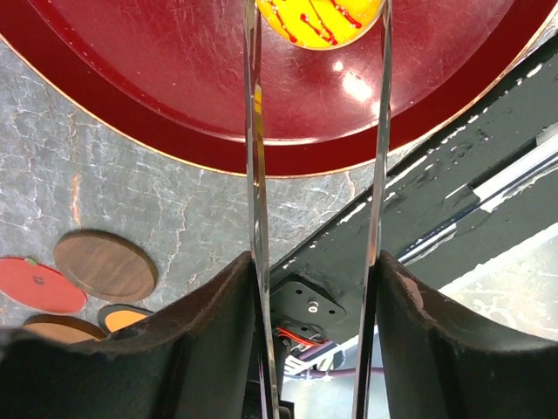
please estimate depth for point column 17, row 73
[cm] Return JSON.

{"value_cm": 25.3}

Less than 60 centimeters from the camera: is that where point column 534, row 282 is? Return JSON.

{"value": true}

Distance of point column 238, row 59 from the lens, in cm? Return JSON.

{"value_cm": 22.2}

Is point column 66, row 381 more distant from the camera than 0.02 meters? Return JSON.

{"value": true}

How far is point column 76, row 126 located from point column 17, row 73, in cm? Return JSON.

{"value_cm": 4.2}

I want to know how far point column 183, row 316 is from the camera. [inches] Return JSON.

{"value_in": 3.4}

